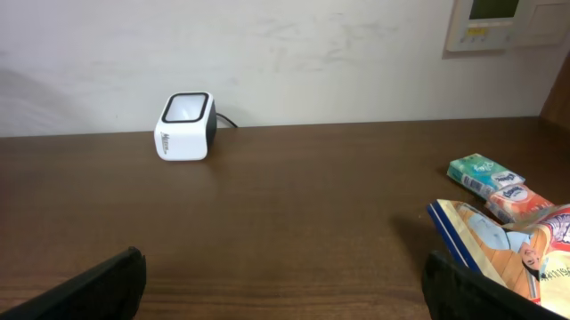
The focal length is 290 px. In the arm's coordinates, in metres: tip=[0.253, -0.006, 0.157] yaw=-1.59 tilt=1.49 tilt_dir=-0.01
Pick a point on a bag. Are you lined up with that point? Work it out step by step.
Bag: at (508, 244)
Where the gripper would land if lowered straight down: below the picture
Error right in the picture ~ 0.171 m
Error up in the picture ~ 0.097 m
Picture right, in the arm's axes = (cos(yaw), sin(yaw)) = (cos(-1.59), sin(-1.59)) = (-0.019, -1.000)
Picture up, in the arm's axes = (-sin(yaw), cos(yaw)) = (1.000, -0.019)
Move = error right * picture right + error up * picture up = 0.171 * (-0.019, -1.000) + 0.097 * (1.000, -0.019) = (0.094, -0.173) m
New position = tip + move = (0.253, -0.006) + (0.094, -0.173) = (0.347, -0.179) m
Length of the move = sqrt(0.094**2 + (-0.173)**2) = 0.197 m
Lined up (within 0.02 m)? 0.197 >= 0.02, so no
